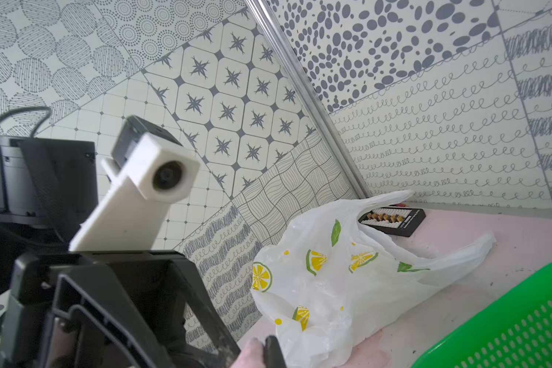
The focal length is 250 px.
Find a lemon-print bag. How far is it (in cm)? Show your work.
Position in the image: (337, 281)
Endpoints: (320, 206), (399, 315)
Size in the image = √((399 - 320)² + (315 - 206)²) = 135 px
Physical size ≈ 26.2 cm
Depth = focal length × physical size / size in the image = 250 × 26.2 / 135 = 48.5 cm
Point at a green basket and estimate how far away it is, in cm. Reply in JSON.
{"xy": [511, 356], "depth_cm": 23.1}
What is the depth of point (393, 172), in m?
0.62
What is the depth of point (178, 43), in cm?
56.3
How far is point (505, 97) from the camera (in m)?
0.35
